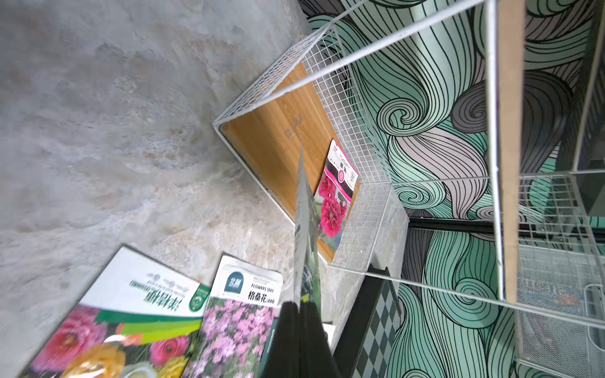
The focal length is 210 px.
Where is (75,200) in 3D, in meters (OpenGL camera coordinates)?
(-0.172, -0.006, -0.163)

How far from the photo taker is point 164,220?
207 mm

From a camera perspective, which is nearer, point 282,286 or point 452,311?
point 282,286

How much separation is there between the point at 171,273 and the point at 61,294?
0.073 metres

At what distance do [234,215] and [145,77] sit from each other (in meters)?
0.157

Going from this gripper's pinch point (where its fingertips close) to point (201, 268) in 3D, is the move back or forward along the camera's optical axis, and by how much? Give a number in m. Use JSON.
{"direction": "forward", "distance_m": 0.137}

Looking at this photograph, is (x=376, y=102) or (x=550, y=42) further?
(x=376, y=102)

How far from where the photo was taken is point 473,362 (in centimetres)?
58.6

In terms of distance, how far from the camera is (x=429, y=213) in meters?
0.781

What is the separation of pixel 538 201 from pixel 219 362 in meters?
0.818

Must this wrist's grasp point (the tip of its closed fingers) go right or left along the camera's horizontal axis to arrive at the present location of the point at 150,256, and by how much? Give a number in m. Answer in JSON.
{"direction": "left", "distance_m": 0.138}

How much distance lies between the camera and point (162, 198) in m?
0.206

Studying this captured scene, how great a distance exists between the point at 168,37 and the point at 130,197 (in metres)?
0.153

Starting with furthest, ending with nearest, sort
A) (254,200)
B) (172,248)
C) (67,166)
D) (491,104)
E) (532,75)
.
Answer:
(532,75) → (254,200) → (172,248) → (67,166) → (491,104)

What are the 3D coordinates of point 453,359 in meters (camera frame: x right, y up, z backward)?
(0.447, -0.452, -0.610)

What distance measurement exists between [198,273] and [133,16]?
0.239 meters

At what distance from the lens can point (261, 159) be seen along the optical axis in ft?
0.918

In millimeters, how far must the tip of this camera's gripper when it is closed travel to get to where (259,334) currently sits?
233

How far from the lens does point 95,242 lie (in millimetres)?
171

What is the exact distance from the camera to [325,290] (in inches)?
15.98

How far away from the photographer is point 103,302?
0.568 ft

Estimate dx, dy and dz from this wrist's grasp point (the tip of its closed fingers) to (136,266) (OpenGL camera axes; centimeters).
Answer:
(-14.5, -1.2, -9.4)

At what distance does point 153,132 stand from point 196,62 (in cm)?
9.0

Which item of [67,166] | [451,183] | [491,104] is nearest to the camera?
[491,104]

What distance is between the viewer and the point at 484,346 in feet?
1.929

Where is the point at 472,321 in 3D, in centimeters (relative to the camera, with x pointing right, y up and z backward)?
(51.6, -35.8, -62.6)

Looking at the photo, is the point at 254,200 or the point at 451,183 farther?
the point at 451,183
